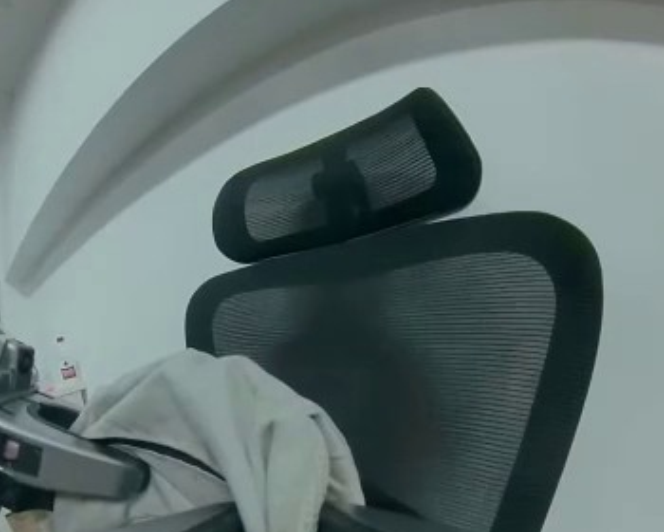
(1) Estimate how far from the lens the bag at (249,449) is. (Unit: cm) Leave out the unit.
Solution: 8.9
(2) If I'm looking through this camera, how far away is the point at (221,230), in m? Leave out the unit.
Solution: 0.416
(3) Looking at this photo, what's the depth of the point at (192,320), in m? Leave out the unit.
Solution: 0.431
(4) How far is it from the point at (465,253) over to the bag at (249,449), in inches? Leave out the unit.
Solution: 10.7
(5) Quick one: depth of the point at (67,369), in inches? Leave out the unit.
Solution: 35.2
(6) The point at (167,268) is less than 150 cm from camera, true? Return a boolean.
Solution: True
